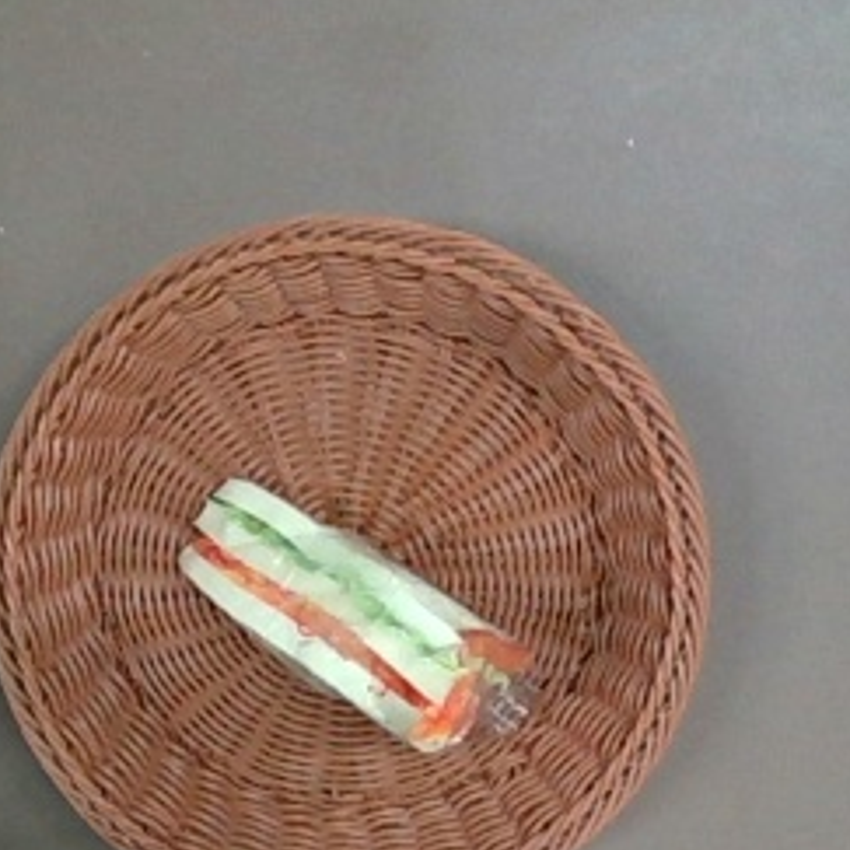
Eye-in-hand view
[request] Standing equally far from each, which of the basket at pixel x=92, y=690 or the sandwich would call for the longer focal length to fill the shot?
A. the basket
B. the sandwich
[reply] B. the sandwich
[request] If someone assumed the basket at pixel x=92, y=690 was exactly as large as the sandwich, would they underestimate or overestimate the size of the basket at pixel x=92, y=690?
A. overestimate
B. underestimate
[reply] B. underestimate
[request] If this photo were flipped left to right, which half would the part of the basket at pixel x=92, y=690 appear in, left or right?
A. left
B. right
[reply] B. right
